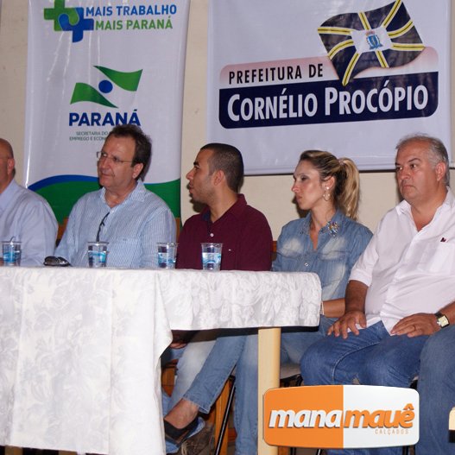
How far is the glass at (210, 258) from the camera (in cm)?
467.0
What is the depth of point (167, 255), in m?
4.82
